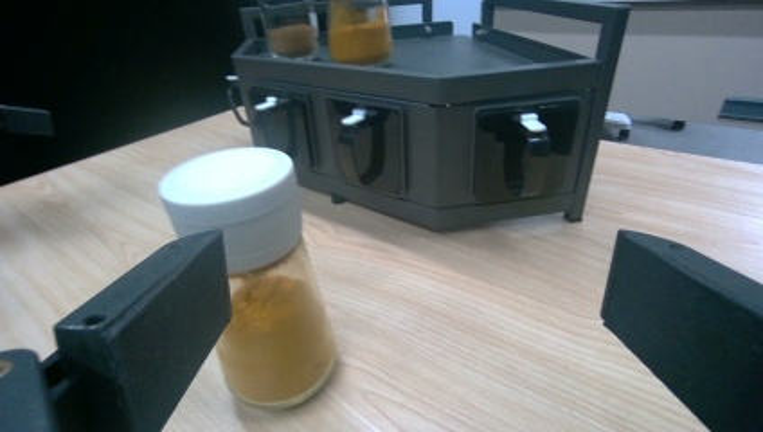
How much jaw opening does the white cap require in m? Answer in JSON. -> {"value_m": 0.054}
